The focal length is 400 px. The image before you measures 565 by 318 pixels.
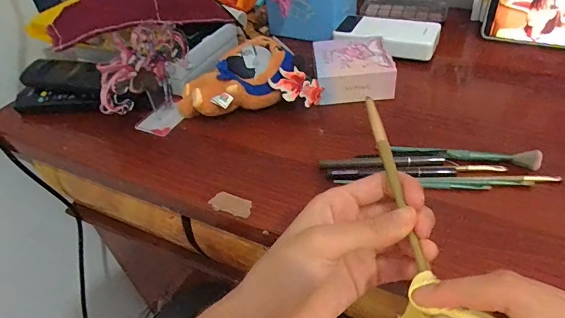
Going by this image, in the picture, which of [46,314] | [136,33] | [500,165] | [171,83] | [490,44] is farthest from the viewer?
[46,314]

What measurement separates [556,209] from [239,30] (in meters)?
0.46

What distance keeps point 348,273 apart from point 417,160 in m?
0.19

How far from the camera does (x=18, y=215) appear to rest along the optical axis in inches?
27.18

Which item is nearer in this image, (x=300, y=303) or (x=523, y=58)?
(x=300, y=303)

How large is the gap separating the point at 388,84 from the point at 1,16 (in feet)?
1.62

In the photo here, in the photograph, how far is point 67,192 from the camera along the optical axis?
0.61m

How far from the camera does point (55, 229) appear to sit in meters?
0.77

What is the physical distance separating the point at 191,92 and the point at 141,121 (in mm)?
81

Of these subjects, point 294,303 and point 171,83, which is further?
point 171,83

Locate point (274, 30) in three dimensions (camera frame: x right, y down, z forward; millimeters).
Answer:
(-11, -206, 646)

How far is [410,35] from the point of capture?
53.9cm

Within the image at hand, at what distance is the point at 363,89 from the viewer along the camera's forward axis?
0.48m

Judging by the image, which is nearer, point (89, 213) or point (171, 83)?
point (171, 83)

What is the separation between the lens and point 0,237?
2.255ft

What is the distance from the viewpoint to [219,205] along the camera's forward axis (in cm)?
38.9

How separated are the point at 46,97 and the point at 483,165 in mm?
533

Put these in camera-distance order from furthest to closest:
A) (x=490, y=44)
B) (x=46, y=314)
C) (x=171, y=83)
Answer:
(x=46, y=314) > (x=490, y=44) > (x=171, y=83)

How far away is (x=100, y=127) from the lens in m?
0.49

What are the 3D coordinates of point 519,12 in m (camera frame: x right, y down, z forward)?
(0.329, -0.203, 0.540)

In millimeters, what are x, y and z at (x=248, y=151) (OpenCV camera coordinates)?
(-41, -9, 493)

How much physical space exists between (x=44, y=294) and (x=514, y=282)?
883mm

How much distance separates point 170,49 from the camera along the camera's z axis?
1.576 feet
